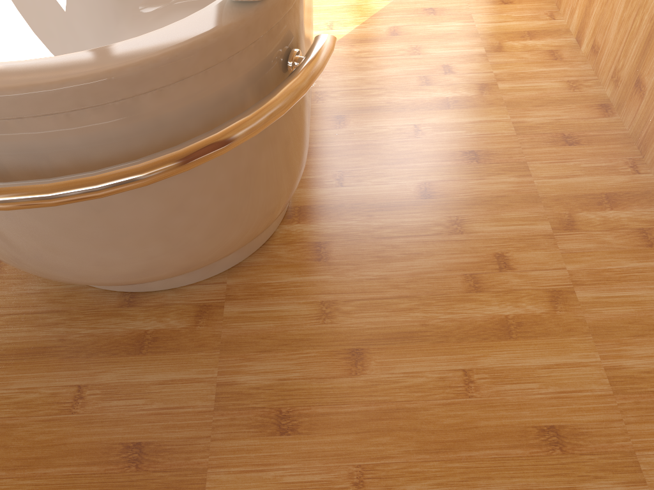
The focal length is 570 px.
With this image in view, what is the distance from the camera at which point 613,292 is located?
1.34 metres

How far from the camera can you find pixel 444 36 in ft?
6.77

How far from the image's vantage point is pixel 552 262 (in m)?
1.40

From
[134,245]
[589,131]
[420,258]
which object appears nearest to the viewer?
[134,245]

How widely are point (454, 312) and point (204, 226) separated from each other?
2.00 feet

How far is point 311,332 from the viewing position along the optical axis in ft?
4.25

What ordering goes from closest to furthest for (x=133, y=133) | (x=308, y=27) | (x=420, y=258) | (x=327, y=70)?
(x=133, y=133) < (x=308, y=27) < (x=420, y=258) < (x=327, y=70)

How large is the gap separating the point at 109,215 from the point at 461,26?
5.34ft

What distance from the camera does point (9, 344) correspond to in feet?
4.26

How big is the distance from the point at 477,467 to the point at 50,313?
1018 mm

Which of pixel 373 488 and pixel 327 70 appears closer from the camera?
pixel 373 488

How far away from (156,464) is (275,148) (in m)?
0.66

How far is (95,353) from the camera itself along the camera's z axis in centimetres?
128

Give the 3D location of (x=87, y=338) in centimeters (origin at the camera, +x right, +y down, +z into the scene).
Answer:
(-55, 22, 130)

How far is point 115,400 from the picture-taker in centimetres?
120

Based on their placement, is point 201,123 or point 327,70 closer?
point 201,123

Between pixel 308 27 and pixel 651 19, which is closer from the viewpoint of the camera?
pixel 308 27

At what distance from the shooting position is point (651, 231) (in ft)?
4.76

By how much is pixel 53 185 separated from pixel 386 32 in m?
1.60

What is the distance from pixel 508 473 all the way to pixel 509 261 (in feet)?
1.72

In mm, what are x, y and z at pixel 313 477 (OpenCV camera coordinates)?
(-25, 448, 1090)

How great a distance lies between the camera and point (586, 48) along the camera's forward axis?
1946 mm

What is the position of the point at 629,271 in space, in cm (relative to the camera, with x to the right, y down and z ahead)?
(73, 6, 137)
